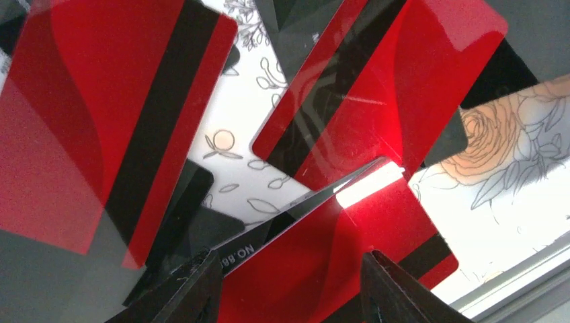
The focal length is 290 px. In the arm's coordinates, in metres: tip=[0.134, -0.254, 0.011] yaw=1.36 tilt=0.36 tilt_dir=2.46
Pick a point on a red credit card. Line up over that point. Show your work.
Red credit card: at (388, 73)
Spot straight below the gripper: (288, 257)
Error right in the image ≈ 0.035 m
Error up in the image ≈ 0.063 m
Image right, in the arm's axes = (cos(yaw), sin(yaw)) = (cos(1.36), sin(1.36)) = (0.209, 0.978)
Image up, in the arm's axes = (-sin(yaw), cos(yaw)) = (-0.978, 0.209)
Move = error right × image right + error up × image up = 0.035 × (0.209, 0.978) + 0.063 × (-0.978, 0.209) = (-0.054, 0.047) m
Target = tip + move = (0.134, -0.254) + (-0.054, 0.047) = (0.080, -0.207) m
Distance to move = √((-0.054)² + 0.047²) = 0.072 m
Lined up before moving (within 0.02 m)? 0.072 ≥ 0.02, so no
